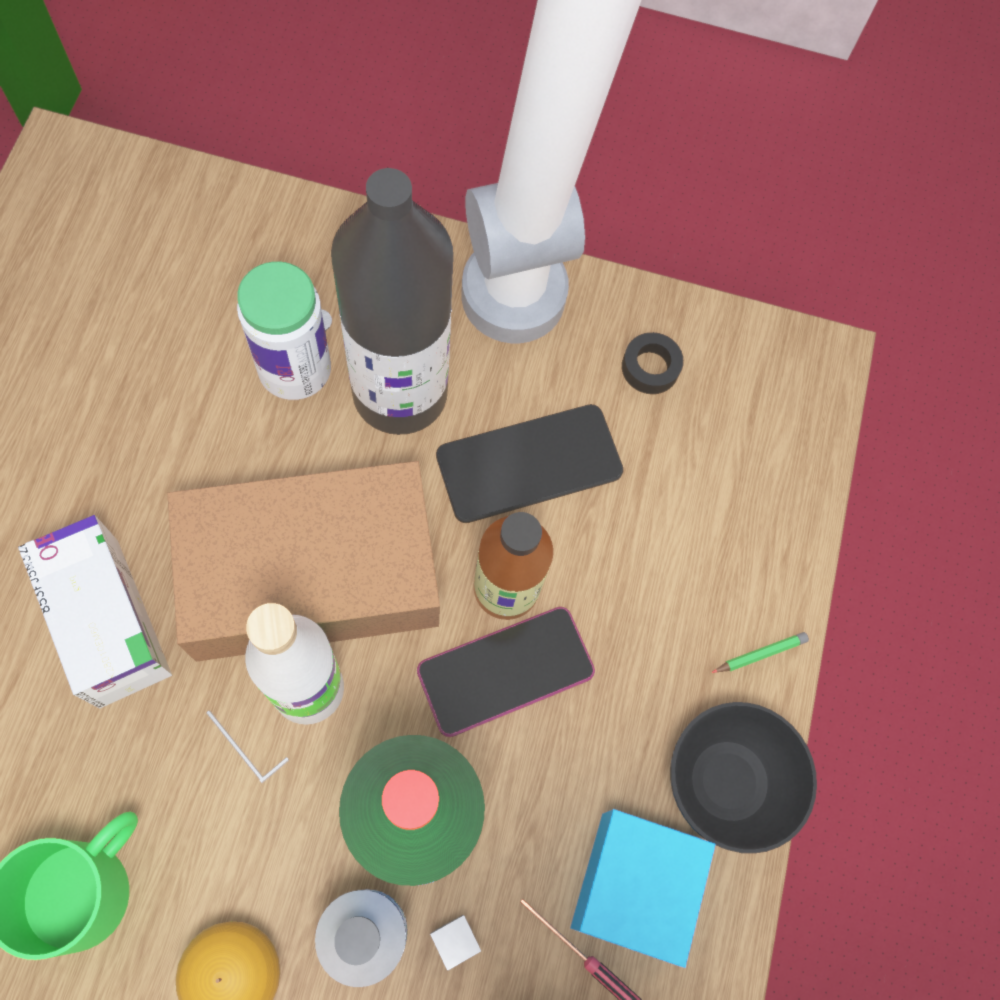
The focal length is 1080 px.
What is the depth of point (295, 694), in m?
0.764
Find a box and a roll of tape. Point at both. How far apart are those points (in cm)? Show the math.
Box: pixel (643, 887), depth: about 81.3 cm
Roll of tape: pixel (656, 347), depth: about 101.9 cm
Offset in the image plane: about 43.6 cm
Depth offset = 101.9 - 81.3 = 20.6 cm
Total distance = sqrt(offset in the image plane^2 + depth offset^2) = sqrt(43.6^2 + 20.6^2) = 48.2 cm
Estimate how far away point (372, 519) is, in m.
0.880
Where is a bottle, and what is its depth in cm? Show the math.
Position in the image: (395, 306)
Edge pixels: (338, 301), (451, 301)
Span in pixels = 451 - 338 = 113 px
Real span: about 8.3 cm
Distance = focal length * real span / span in pixels = 1080 * 8.3 / 113 = 79.3 cm
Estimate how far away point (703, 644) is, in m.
0.939
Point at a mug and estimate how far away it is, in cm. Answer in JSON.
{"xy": [64, 893], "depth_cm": 83.7}
